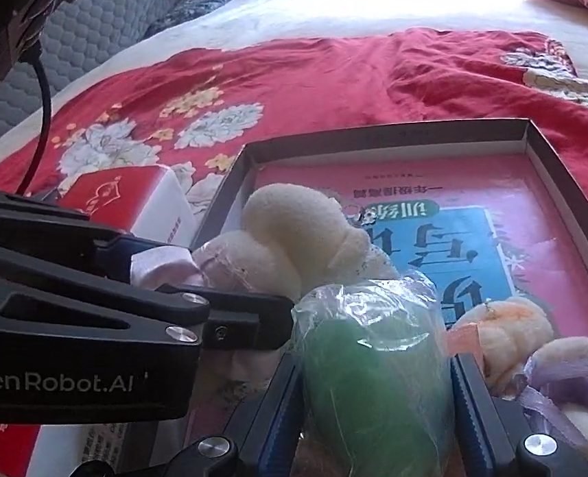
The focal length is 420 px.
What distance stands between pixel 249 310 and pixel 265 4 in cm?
130.2

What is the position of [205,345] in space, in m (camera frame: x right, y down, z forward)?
(-0.026, 0.030, 0.119)

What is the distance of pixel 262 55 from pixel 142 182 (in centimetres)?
47.7

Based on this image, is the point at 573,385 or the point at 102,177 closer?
the point at 573,385

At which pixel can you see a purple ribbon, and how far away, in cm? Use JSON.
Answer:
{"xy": [582, 370], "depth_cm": 9.9}

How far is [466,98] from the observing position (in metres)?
0.37

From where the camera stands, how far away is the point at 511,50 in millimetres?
488

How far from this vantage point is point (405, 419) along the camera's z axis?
0.09 meters

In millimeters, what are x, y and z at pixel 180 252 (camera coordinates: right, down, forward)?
(-41, 5, 151)

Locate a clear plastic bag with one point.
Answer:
(370, 377)

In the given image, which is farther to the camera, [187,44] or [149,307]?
[187,44]

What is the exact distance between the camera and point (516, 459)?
64 millimetres

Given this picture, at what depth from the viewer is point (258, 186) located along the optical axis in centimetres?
31.8

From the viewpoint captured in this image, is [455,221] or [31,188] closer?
[455,221]

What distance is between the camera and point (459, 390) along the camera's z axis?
93mm

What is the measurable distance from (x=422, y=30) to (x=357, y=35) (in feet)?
0.41

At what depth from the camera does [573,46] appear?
506 mm

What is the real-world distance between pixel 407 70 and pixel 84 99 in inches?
22.84

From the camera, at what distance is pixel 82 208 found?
0.21 m
